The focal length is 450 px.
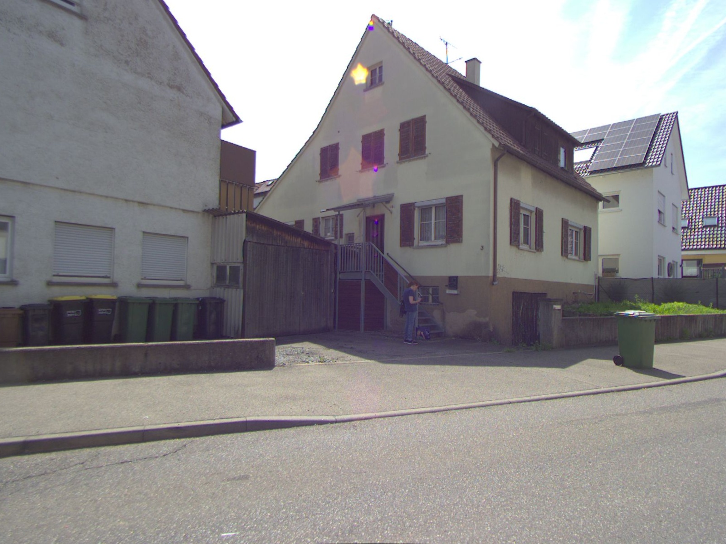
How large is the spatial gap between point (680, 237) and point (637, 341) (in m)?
26.3

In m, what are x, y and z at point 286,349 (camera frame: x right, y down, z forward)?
(-1.73, 1.69, 10.20)

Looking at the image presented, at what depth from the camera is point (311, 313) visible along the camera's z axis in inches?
548

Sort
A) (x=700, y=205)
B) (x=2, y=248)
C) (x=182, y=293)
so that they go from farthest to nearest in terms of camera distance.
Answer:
(x=700, y=205)
(x=182, y=293)
(x=2, y=248)

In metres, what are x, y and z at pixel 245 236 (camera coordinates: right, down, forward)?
(-3.13, -0.90, 12.00)

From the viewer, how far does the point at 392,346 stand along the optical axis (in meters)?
11.0

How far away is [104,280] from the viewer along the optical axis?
1074cm

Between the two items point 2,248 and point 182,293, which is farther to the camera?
point 182,293

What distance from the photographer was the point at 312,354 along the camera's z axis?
9.54 meters

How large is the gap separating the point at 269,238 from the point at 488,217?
613 cm

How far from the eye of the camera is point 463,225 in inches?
501

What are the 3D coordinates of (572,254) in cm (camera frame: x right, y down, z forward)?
(828, -67, 1737)

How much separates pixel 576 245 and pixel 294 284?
37.7ft

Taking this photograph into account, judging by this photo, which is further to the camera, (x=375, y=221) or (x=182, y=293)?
(x=375, y=221)

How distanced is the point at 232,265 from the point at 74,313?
3824 mm

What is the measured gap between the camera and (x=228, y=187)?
13524 millimetres

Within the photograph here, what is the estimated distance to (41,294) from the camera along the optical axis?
964cm

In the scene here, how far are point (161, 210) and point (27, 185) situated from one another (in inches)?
112

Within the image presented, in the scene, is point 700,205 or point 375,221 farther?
point 700,205

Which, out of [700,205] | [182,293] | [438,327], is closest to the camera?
[182,293]

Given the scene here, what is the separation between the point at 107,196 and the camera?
10.6 m

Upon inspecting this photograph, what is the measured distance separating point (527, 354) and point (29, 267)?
34.7 feet

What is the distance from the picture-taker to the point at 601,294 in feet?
61.2
